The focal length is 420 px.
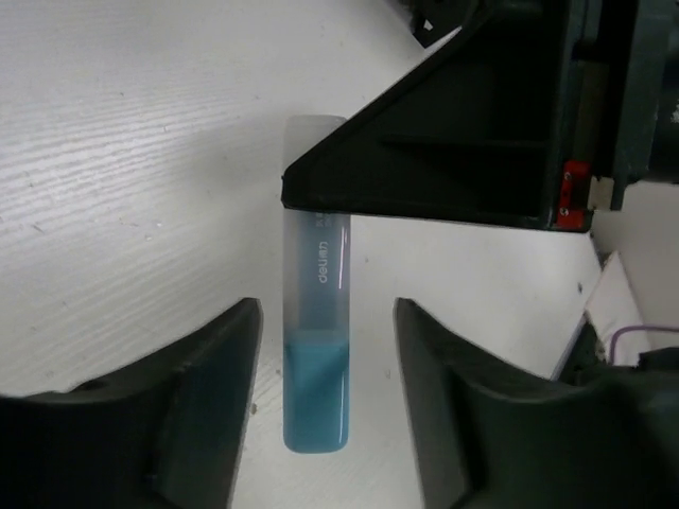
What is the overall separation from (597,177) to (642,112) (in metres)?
0.02

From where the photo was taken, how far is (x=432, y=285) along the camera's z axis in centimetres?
34.5

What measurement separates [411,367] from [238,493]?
15.1 cm

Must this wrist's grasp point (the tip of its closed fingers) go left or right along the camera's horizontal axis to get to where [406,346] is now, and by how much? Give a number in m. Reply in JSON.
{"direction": "right", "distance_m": 0.025}

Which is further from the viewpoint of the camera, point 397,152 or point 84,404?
point 397,152

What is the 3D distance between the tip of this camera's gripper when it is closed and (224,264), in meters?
0.10

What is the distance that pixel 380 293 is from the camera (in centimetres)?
30.4

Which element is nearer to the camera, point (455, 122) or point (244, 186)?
point (455, 122)

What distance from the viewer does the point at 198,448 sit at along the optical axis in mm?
89

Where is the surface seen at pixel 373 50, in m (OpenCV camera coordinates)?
(0.026, -0.176, 0.345)

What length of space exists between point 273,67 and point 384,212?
19.2 centimetres

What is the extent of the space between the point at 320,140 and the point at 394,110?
2.5 centimetres

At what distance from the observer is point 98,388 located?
0.07m

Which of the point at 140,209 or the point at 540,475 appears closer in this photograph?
the point at 540,475

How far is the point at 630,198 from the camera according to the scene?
62.3 centimetres

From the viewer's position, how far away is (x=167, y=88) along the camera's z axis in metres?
0.22

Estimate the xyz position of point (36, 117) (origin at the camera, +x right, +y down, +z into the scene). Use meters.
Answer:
(-0.136, -0.064, 0.183)

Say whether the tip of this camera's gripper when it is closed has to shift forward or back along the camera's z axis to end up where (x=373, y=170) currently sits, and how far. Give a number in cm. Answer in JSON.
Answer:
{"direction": "back", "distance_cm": 2.0}

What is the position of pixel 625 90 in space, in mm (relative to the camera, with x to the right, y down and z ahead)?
(76, -46, 110)

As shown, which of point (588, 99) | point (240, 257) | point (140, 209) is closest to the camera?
point (588, 99)

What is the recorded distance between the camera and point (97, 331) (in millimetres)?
185

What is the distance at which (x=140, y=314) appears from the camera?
0.649ft

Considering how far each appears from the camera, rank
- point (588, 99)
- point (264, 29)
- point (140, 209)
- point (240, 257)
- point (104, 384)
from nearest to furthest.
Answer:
point (104, 384) → point (588, 99) → point (140, 209) → point (240, 257) → point (264, 29)

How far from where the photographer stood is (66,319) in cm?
17.8

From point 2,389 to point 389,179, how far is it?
0.17 meters

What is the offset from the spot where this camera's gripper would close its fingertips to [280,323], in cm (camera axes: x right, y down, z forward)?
(-3.1, 2.1, 9.8)

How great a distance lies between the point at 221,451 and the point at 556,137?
0.12 metres
